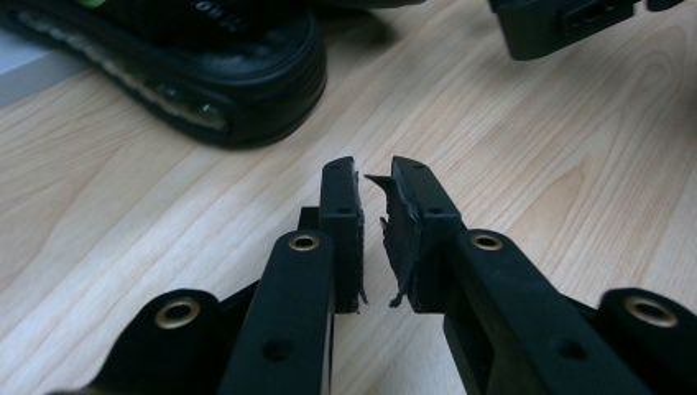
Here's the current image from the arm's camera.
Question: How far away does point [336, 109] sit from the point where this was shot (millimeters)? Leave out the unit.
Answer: 155

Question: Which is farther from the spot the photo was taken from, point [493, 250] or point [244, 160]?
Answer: point [244, 160]

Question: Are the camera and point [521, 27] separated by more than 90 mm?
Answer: yes

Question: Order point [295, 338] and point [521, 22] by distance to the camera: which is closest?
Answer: point [295, 338]

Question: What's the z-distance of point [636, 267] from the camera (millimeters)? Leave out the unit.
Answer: 132

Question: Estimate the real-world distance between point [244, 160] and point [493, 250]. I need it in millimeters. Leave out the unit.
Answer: 99

